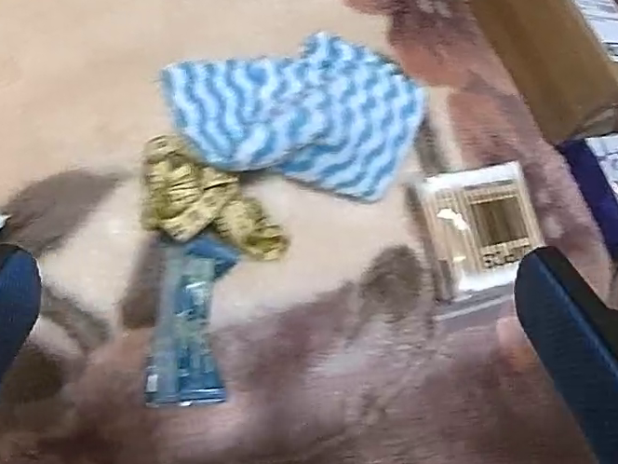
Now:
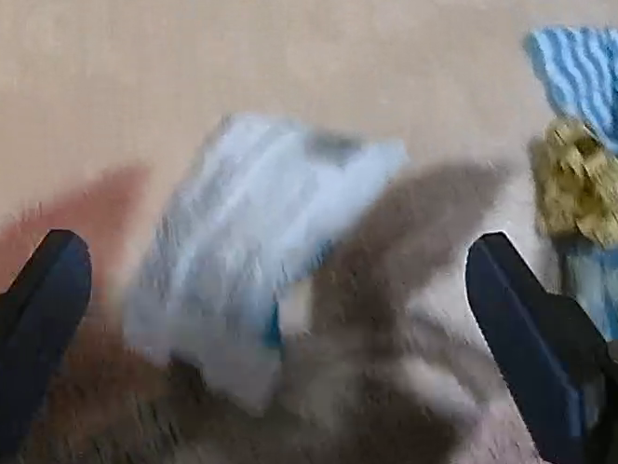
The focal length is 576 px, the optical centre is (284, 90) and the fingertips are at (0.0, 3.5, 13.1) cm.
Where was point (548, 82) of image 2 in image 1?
[174, 107]
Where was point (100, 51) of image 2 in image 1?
out of view
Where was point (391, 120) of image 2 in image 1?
[37, 141]
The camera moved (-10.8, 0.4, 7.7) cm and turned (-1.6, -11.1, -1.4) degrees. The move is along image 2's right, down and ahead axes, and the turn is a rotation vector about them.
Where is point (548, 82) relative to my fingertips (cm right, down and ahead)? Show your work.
Same point in image 1: (174, 107)
Lens distortion: too large to triangulate
Depth by eye ≈ 22.0 cm
Right of the camera ≈ 10.9 cm
Down from the camera ≈ -0.3 cm
Offset = (right, down, depth) - fingertips = (10.9, -0.3, 22.0) - (0.0, 3.5, 13.1) = (10.9, -3.8, 8.9) cm
If I closed now, would that point be between the fingertips? no
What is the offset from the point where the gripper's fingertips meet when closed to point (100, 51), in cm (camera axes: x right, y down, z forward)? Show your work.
Same point in image 1: out of view, so can't triangulate
Depth by eye ≈ 22.3 cm
Right of the camera ≈ -7.4 cm
Down from the camera ≈ -1.5 cm
Offset = (right, down, depth) - fingertips = (-7.4, -1.5, 22.3) - (0.0, 3.5, 13.1) = (-7.4, -5.0, 9.2) cm
If I closed now, would that point be between the fingertips? no
